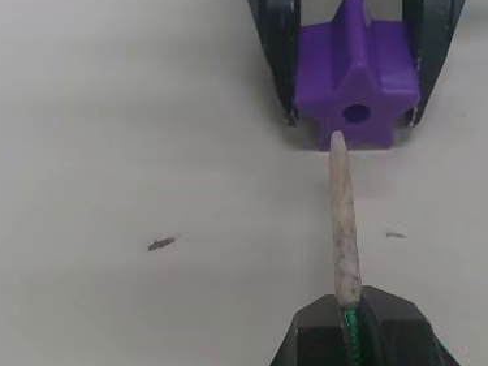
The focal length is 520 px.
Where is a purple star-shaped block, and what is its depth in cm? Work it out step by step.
Location: (357, 84)
Edges: (297, 72), (414, 67)
Span in pixels = √((414 − 297)² + (72 − 67)²) = 117 px
Real span ≈ 3.0 cm
Depth = focal length × real span / span in pixels = 520 × 3.0 / 117 = 13.3 cm
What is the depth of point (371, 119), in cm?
13.8
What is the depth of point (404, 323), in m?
0.075
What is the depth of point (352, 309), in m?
0.089
